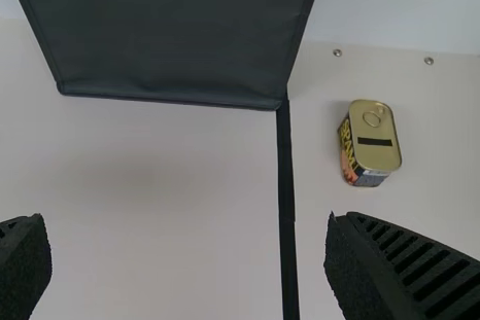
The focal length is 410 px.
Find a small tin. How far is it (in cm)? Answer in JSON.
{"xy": [371, 155], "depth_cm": 46.3}
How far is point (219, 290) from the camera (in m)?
0.43
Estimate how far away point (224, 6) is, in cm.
40.2
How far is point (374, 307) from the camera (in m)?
0.08
